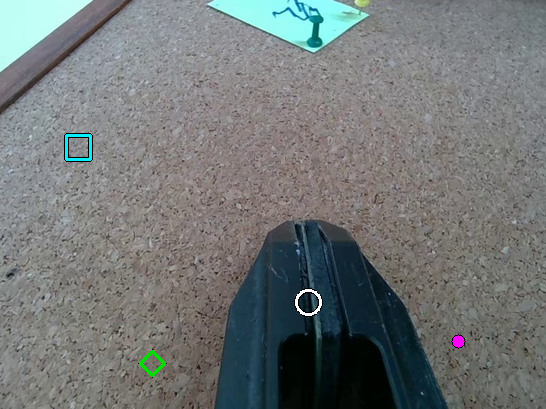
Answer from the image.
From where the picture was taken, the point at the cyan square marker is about 0.13 metres away.
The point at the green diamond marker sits 0.09 metres from the camera.
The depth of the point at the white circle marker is 0.06 metres.
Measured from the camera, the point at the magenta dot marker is 0.09 metres away.
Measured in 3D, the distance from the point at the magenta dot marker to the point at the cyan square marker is 0.15 metres.
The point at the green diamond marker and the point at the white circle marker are 0.05 metres apart.
